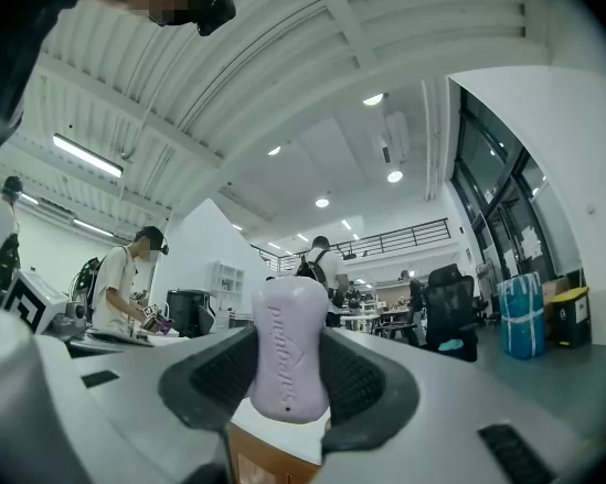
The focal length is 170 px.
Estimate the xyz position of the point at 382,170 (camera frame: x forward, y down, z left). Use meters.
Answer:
(5.089, -2.386, -2.670)

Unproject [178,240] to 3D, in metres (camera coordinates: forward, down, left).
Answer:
(2.448, -0.020, 2.138)

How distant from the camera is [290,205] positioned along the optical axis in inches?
269.22

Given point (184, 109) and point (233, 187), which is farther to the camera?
point (233, 187)

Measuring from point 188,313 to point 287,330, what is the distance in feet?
8.245

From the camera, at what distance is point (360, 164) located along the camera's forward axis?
4991 millimetres

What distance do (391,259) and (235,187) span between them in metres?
5.994

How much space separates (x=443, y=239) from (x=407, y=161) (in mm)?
2707

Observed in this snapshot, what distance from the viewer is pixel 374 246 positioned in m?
5.757

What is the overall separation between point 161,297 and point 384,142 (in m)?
5.633

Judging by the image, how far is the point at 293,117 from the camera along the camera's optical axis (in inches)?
47.09

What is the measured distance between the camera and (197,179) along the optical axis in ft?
6.462

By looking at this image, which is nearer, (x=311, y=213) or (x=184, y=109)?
(x=184, y=109)

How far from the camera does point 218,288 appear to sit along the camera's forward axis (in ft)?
10.871

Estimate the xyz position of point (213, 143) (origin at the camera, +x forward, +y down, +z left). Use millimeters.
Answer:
(1556, -1100, 982)

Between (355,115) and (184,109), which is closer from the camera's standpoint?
(184,109)

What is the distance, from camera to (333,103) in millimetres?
1088

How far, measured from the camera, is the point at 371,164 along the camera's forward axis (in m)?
4.966

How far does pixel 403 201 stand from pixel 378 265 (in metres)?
2.569

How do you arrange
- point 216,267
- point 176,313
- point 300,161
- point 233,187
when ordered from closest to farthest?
1. point 176,313
2. point 216,267
3. point 300,161
4. point 233,187

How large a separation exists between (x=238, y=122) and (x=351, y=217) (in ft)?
18.571

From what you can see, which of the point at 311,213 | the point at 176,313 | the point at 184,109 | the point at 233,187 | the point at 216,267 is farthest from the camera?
the point at 311,213

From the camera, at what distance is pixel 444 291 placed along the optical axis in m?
1.200
